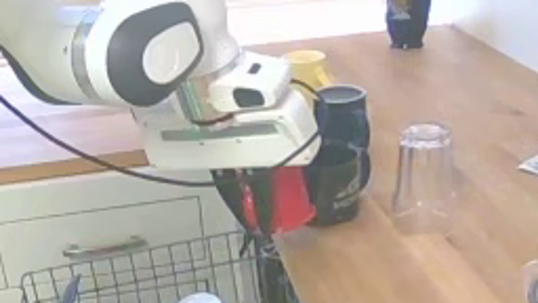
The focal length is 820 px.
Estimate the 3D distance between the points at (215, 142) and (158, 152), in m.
0.077
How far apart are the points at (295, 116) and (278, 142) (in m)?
0.041
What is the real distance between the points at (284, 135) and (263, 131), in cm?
2.3
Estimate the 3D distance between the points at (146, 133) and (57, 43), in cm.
18.1
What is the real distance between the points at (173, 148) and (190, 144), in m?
0.024
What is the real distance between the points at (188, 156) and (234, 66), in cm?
13.5
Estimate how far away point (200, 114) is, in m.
0.839
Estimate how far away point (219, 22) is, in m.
0.809
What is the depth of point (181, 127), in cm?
89.5
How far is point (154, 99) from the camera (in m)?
0.754
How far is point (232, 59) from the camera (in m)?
0.827
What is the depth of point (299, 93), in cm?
85.2
